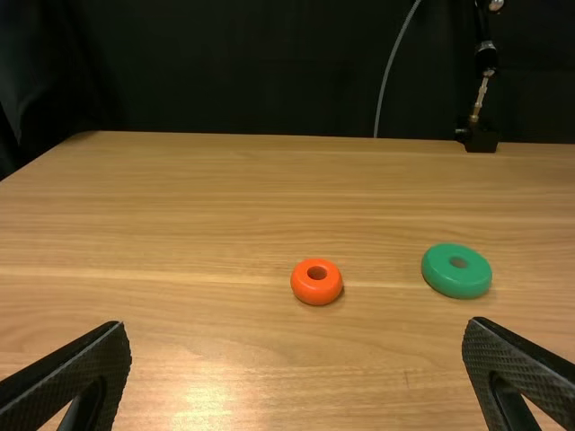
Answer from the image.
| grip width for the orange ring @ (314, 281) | 0.04 m |
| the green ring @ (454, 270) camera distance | 0.30 m |
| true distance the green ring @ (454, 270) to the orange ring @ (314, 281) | 0.12 m |
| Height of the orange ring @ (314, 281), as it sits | 0.02 m |
